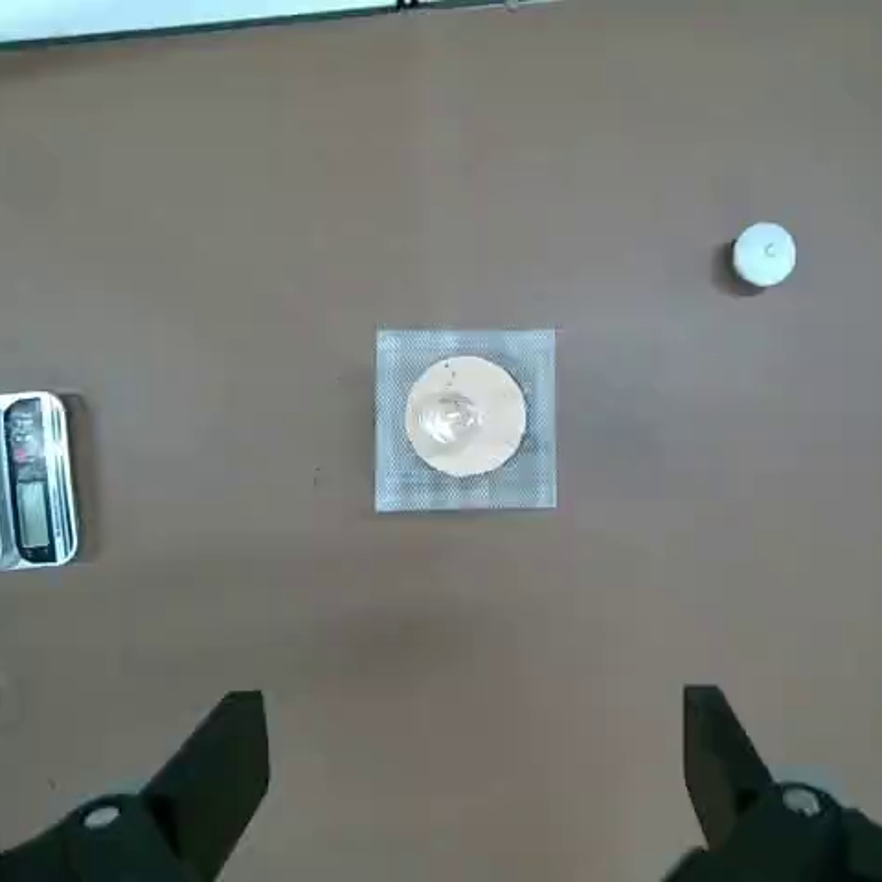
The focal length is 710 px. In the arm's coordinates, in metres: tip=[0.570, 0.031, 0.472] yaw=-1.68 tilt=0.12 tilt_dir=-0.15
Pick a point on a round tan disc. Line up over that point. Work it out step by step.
Round tan disc: at (467, 405)
Going straight down, the gripper lands at: (510, 506)
Gap right in the picture ≈ -0.027 m
Gap up in the picture ≈ 0.082 m
Picture right, in the arm's axes = (cos(yaw), sin(yaw)) = (cos(-1.68), sin(-1.68)) = (-0.109, -0.994)
Picture up, in the arm's axes = (-sin(yaw), cos(yaw)) = (0.994, -0.109)
Move = gap right * picture right + gap up * picture up = -0.027 * (-0.109, -0.994) + 0.082 * (0.994, -0.109) = (0.084, 0.018) m
New position = tip + move = (0.570, 0.031) + (0.084, 0.018) = (0.654, 0.049) m
Length of the move = sqrt(0.084^2 + 0.018^2) = 0.086 m
Lined up before moving (within 0.02 m)? 0.086 >= 0.02, so no
